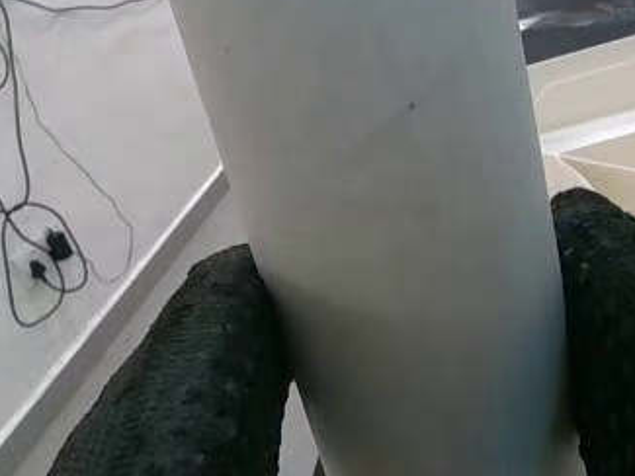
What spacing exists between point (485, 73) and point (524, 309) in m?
0.024

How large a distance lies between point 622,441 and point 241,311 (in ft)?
0.125

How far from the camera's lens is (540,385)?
0.267ft

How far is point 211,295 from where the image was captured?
0.084 m

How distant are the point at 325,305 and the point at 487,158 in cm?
2.2

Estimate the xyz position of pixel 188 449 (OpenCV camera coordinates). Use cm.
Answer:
(-1.0, 1.6, 6.3)

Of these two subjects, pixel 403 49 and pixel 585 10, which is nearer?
pixel 403 49

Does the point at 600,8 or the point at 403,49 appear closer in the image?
the point at 403,49

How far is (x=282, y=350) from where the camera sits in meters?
0.087

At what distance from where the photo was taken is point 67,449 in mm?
67

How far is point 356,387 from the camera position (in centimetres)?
8.3

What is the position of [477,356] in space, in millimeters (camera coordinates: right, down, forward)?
(16, 12, 78)

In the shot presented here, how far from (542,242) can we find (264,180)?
0.028m

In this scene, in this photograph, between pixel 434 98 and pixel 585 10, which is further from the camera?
pixel 585 10

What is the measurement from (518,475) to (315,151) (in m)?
0.041

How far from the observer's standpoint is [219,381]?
0.072 meters

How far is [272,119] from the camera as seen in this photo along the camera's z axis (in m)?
0.073

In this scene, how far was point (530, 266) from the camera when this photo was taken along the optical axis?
0.077m

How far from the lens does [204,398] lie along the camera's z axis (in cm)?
6.9

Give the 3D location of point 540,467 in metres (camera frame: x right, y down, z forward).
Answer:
(0.024, 0.024, 0.085)
